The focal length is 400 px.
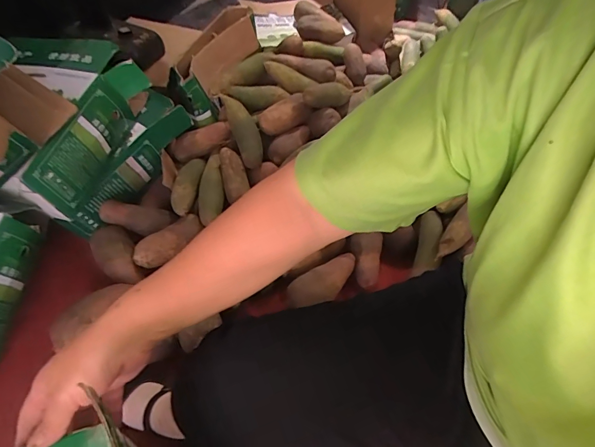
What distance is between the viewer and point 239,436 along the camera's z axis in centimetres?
33.6

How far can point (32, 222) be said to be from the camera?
2.464 feet

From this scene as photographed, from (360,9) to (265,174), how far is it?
2.703 feet

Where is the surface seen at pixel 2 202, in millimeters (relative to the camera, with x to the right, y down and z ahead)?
(-559, -39, 760)

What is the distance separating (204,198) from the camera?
89.7 cm

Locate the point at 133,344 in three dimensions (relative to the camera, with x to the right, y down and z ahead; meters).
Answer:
(-0.135, 0.099, 0.329)

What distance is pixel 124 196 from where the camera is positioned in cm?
92.4

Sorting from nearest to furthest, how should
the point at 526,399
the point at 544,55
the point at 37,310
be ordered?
the point at 544,55 < the point at 526,399 < the point at 37,310

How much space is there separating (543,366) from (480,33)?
7.93 inches

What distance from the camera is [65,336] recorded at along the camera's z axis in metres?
0.700

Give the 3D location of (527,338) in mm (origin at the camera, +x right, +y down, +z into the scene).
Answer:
(142, 71, 247)

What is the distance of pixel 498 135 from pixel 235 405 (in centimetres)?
28.8

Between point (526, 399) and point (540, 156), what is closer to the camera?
point (540, 156)

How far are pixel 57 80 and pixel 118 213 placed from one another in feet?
0.929

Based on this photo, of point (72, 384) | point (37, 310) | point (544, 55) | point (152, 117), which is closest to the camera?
point (544, 55)

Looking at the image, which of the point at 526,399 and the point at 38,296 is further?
the point at 38,296

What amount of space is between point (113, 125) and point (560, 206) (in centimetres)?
84.5

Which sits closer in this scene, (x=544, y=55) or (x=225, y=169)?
(x=544, y=55)

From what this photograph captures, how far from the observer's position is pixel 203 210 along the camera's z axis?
0.878 metres

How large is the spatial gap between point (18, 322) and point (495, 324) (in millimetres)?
864

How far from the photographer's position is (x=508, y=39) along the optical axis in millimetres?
217

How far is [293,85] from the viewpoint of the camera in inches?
41.89

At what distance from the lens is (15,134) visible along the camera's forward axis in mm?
609
